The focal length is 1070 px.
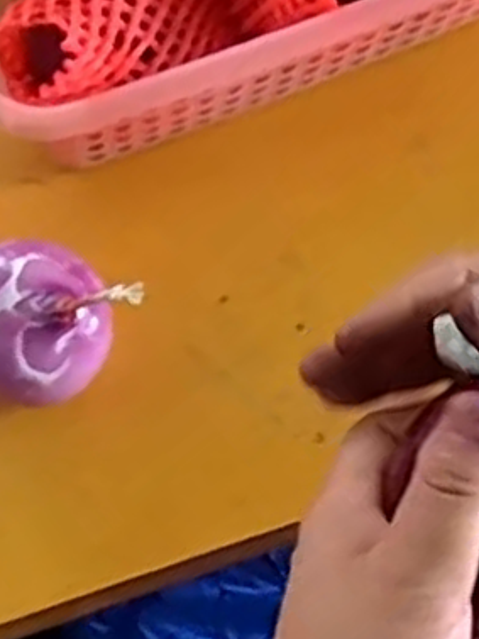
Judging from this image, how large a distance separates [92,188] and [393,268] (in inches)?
5.93

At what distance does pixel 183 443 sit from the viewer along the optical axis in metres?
0.478

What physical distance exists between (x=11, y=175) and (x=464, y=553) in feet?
1.104

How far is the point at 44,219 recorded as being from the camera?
0.519 meters

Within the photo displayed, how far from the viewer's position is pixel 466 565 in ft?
0.895

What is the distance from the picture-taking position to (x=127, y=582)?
46.2cm

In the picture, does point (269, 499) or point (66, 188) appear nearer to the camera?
point (269, 499)

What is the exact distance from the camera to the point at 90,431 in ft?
1.581

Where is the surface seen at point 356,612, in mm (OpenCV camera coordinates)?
(30, 75, 277)

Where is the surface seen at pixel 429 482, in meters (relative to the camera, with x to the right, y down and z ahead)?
(0.048, 0.041, 0.275)

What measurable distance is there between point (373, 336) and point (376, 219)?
0.712ft

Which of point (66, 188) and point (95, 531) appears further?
point (66, 188)

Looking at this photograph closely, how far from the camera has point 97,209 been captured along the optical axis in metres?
0.518

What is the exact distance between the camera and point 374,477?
31.5 cm

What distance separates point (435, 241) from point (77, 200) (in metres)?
0.176

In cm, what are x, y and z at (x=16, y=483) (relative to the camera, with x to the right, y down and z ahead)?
(-9.9, 7.3, 47.2)

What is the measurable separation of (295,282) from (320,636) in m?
0.246

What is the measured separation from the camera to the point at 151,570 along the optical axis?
46.0 cm

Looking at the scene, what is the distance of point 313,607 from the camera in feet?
0.941

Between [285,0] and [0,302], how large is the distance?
0.184m
